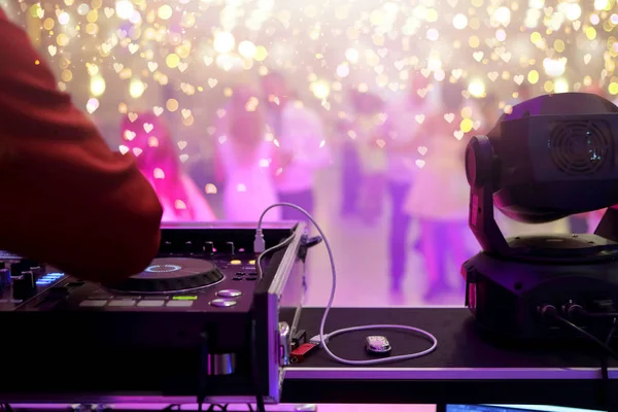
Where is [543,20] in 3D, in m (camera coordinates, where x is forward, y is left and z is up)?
(1.49, -0.67, 0.53)

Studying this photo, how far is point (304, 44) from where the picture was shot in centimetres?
151

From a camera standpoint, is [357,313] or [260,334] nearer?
[260,334]

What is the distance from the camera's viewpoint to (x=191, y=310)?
73 centimetres

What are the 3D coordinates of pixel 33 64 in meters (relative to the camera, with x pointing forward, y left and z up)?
(0.60, 0.32, 0.16)

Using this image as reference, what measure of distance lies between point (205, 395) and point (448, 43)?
1199mm

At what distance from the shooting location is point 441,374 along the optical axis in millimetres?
921

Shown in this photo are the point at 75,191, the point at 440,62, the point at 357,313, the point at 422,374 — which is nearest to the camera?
the point at 75,191

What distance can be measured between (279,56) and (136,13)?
0.44m

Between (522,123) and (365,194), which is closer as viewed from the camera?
(522,123)

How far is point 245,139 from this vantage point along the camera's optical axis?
1547mm

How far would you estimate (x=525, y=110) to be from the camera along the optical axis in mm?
1103

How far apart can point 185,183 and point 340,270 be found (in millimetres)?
539

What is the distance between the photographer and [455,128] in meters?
1.53

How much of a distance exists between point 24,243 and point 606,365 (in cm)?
94

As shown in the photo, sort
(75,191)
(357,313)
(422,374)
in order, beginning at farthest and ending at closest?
1. (357,313)
2. (422,374)
3. (75,191)

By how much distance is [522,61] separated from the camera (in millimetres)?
1501

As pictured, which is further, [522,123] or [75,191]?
[522,123]

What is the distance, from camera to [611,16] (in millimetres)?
1496

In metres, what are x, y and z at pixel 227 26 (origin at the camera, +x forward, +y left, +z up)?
(1.52, 0.24, 0.52)

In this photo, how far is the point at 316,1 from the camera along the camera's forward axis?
4.97ft

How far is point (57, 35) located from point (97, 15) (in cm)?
14

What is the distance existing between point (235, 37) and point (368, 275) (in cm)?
81
